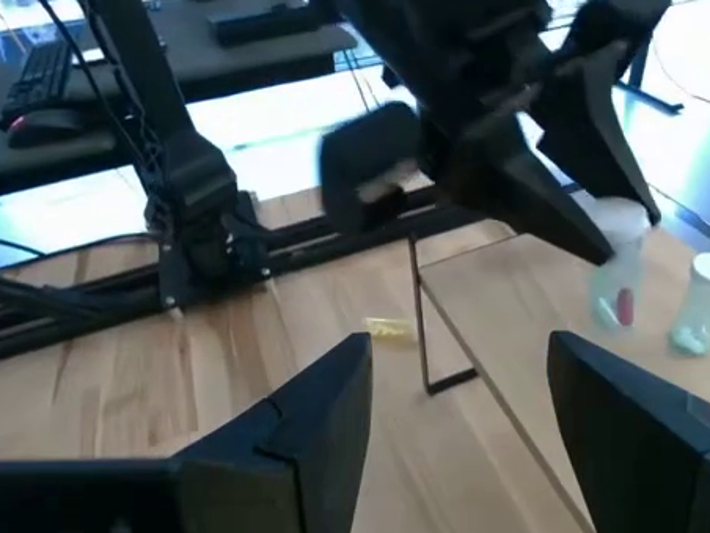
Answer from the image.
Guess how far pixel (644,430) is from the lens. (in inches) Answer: 2.5
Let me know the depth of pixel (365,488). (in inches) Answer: 16.1
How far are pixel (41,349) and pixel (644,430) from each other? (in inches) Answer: 25.5
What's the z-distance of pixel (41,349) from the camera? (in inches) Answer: 23.2
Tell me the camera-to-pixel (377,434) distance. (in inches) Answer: 17.5
